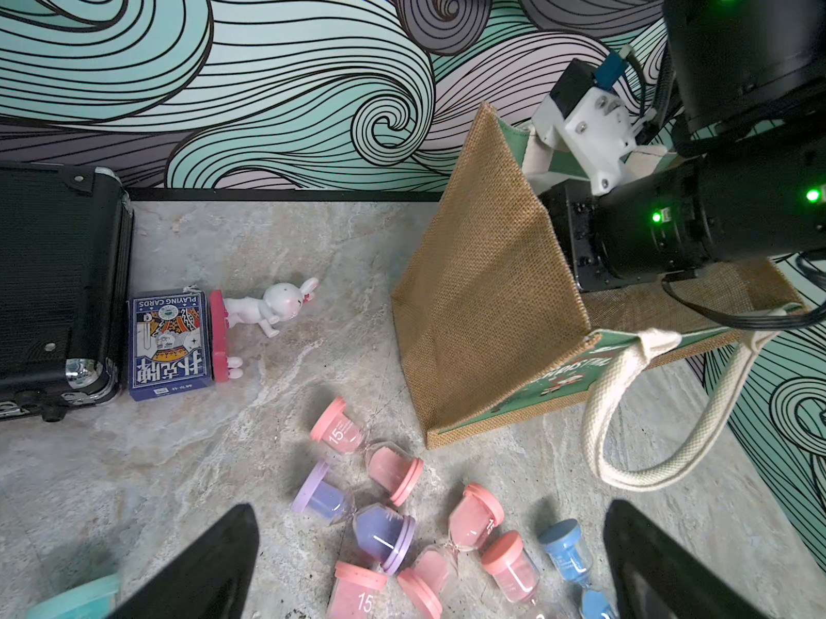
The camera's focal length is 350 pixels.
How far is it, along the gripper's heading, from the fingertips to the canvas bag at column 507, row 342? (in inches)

approx. 5.8 inches

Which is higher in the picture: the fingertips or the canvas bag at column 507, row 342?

the canvas bag at column 507, row 342

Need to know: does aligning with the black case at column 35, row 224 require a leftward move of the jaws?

yes

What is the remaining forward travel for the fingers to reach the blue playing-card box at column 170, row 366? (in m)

approx. 0.192 meters

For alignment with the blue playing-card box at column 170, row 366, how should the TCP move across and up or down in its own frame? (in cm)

22.8 centimeters left, 8.7 centimeters down

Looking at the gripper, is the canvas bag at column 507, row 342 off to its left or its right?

right

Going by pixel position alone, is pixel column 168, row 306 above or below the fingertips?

above

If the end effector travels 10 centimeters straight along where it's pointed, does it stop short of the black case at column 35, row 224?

yes

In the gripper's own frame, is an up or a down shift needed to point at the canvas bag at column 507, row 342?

down

